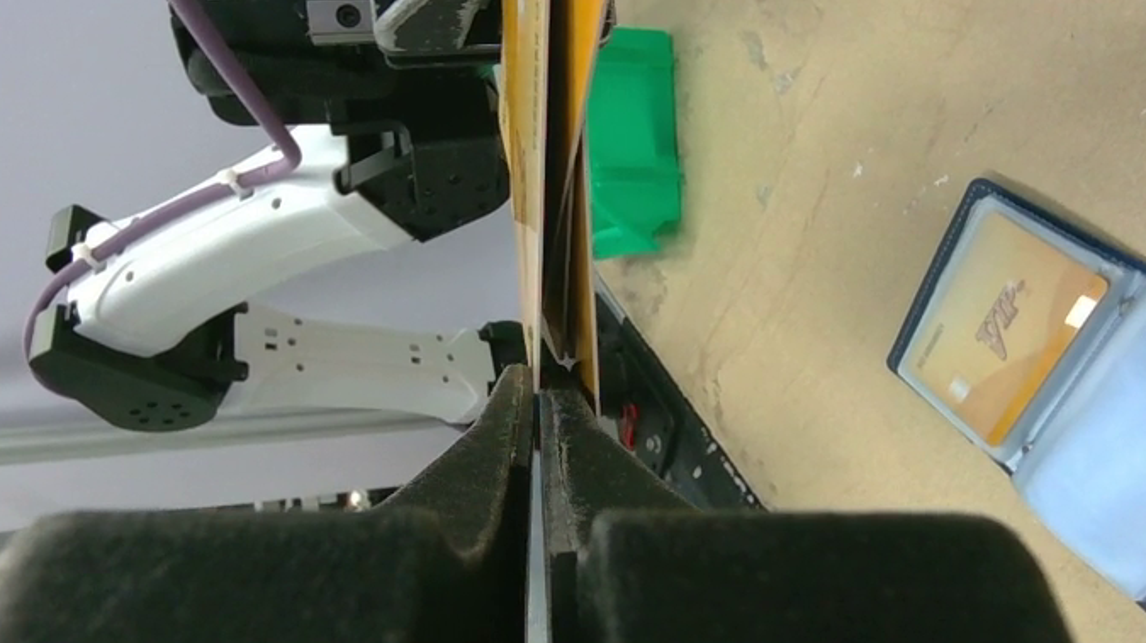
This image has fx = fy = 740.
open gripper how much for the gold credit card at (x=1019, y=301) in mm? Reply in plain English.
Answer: I'd put it at 54mm.
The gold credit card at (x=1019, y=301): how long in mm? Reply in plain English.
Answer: Somewhere around 82mm.
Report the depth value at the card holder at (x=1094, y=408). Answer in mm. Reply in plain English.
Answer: It's 266mm away.
